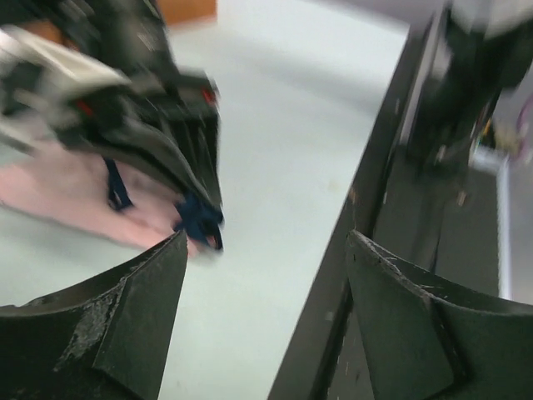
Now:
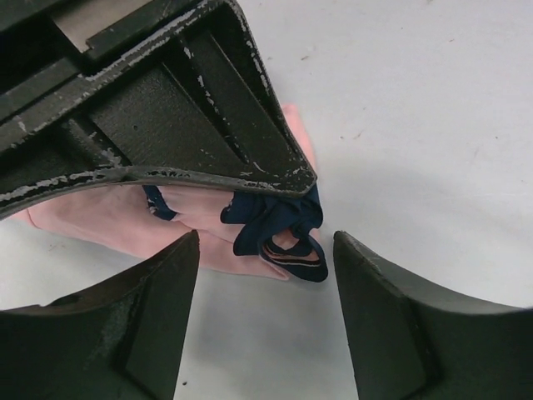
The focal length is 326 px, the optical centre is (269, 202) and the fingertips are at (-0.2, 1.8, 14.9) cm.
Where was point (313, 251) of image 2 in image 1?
[213, 235]
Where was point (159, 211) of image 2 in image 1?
[119, 200]
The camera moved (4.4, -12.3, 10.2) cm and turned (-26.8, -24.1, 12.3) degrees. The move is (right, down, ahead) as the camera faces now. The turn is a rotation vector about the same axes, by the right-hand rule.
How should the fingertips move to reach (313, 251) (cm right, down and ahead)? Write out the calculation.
Same point in image 1: (213, 235)
Lens distortion: small
Without the rotation = (213, 235) rotated by (26.8, 24.1, -12.3) degrees = (346, 71)
Shift in y = 71 - 251 = -180 px
Pixels from centre = 71 - 202 = -131 px
Depth = (focal length * move down - pixels from centre * move ahead) / shift = (326 * (-12.3) - (-131) * 10.2) / (-180) = (-4009.8 - (-1336.2)) / (-180) = -2673.6 / (-180) = 14.9 cm
Right of the camera = (x - centre x) * depth / focal length = (313 - 269) * 14.9 / 326 = 2.0 cm
Down from the camera = (y - centre y) * depth / focal length = (251 - 202) * 14.9 / 326 = 2.2 cm
Offset = (right, down, depth) - fingertips = (2.0, 2.2, 14.9) - (-0.2, 1.8, 14.9) = (2.2, 0.4, 0.0) cm
If I closed now, would that point be between the fingertips? maybe
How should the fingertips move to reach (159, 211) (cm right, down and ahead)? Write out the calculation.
Same point in image 1: (119, 200)
Lens distortion: small
Without the rotation = (119, 200) rotated by (26.8, 24.1, -12.3) degrees = (246, 61)
Shift in y = 61 - 211 = -150 px
Pixels from centre = 61 - 202 = -141 px
Depth = (focal length * move down - pixels from centre * move ahead) / shift = (326 * (-12.3) - (-141) * 10.2) / (-150) = (-4009.8 - (-1438.2)) / (-150) = -2571.6 / (-150) = 17.1 cm
Right of the camera = (x - centre x) * depth / focal length = (159 - 269) * 17.1 / 326 = -5.8 cm
Down from the camera = (y - centre y) * depth / focal length = (211 - 202) * 17.1 / 326 = 0.5 cm
Offset = (right, down, depth) - fingertips = (-5.8, 0.5, 17.1) - (-0.2, 1.8, 14.9) = (-5.6, -1.3, 2.2) cm
If I closed now, would that point be between the fingertips? no
